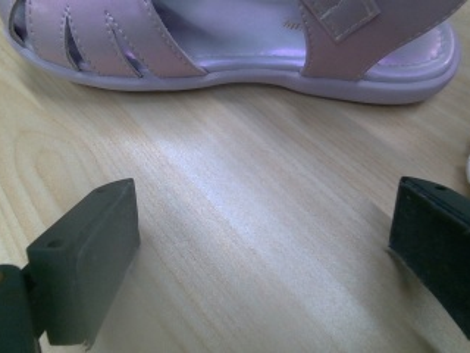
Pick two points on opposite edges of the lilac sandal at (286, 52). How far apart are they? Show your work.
Actual size ≈ 17.0 cm
Edges: (19, 52), (458, 52)
Size in pixels = 458 - 19 = 439 px
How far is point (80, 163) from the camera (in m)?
0.116
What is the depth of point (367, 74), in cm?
11.5
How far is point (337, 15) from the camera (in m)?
0.093
